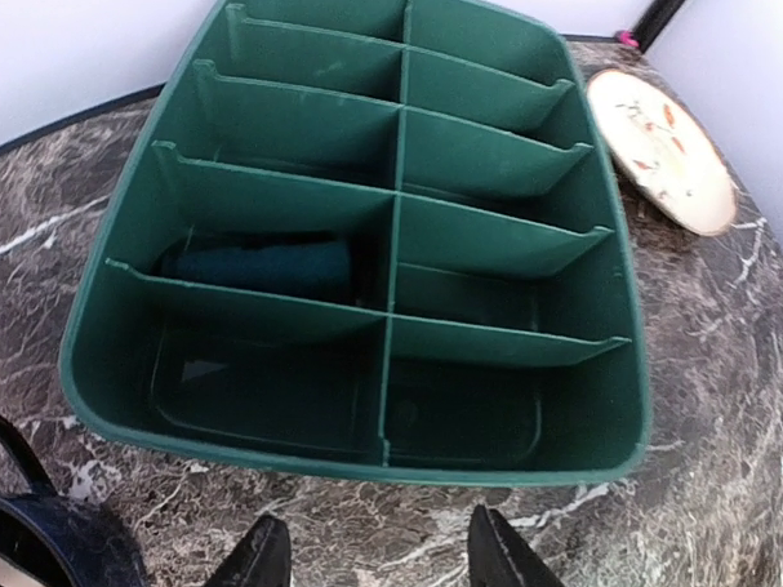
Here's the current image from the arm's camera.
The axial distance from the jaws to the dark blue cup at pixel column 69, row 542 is 0.8 cm.
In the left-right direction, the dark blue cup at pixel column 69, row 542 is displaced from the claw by 10.7 cm left.
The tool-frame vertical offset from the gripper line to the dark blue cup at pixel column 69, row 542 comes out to 4.0 cm down.
